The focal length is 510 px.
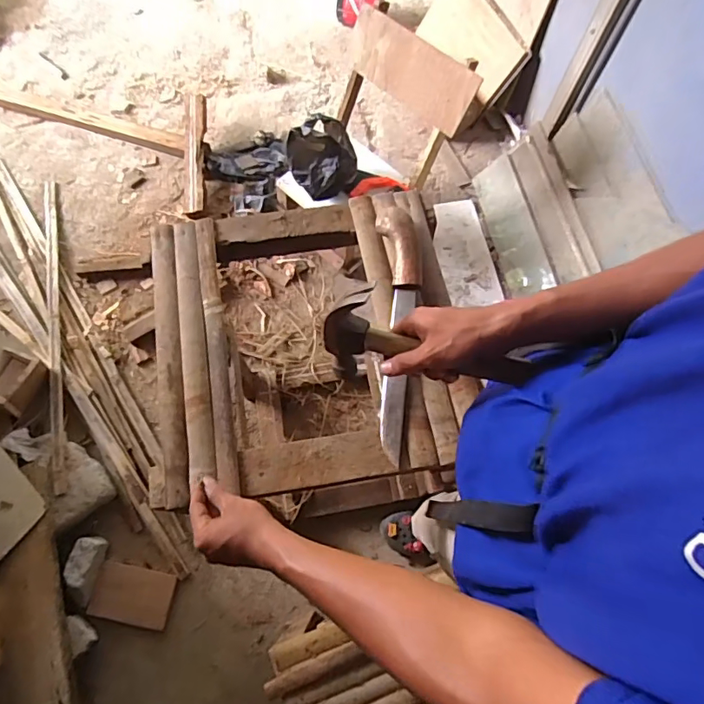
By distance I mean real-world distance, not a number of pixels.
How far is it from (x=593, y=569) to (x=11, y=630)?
4.505 feet

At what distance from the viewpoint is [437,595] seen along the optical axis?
38.3 cm

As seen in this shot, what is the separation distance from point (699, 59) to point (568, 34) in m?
0.51

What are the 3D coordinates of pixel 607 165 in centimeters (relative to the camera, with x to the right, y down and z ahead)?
(66.5, -49.0, 136.7)

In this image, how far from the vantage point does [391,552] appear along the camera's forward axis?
4.337 feet

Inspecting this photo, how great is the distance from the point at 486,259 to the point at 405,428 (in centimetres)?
107.9

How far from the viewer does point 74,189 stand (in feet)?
5.59

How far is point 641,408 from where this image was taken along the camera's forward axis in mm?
301

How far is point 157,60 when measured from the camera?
2015 millimetres

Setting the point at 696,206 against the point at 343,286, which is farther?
the point at 343,286

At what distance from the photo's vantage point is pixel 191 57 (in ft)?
6.61

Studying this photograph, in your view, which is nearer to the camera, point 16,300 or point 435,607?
point 435,607

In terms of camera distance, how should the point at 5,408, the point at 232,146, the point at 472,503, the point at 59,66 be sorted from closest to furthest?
1. the point at 472,503
2. the point at 5,408
3. the point at 232,146
4. the point at 59,66

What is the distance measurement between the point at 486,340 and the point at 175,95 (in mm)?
1893

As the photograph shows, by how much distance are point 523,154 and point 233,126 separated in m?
1.00

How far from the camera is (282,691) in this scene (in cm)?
86.6

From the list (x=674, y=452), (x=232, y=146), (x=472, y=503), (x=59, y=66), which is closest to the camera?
(x=674, y=452)

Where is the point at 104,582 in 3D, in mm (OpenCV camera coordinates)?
(-624, 580, 1255)

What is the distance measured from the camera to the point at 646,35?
1.21m

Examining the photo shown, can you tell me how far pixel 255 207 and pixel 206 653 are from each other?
121.7cm

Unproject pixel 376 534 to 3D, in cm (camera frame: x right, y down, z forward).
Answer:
(6.1, 47.3, 134.1)

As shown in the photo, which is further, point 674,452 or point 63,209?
point 63,209

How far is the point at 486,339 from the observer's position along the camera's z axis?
0.49 m
